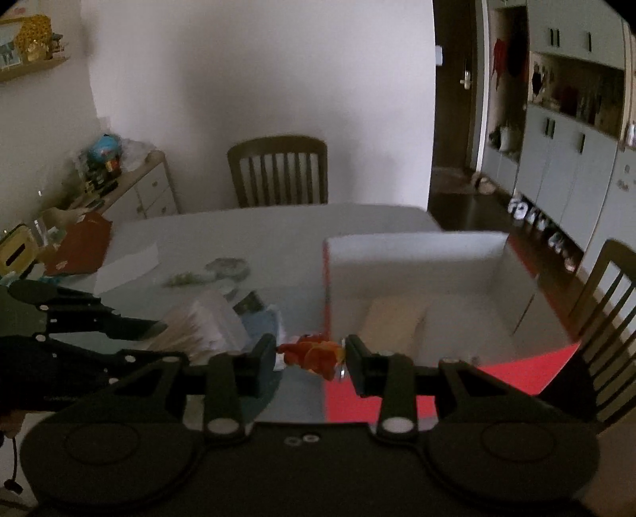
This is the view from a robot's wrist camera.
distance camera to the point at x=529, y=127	1.68 meters.
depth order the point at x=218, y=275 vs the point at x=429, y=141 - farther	The point at x=429, y=141.
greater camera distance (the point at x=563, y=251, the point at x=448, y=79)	The point at x=448, y=79.
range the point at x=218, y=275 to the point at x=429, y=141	1.17 meters.
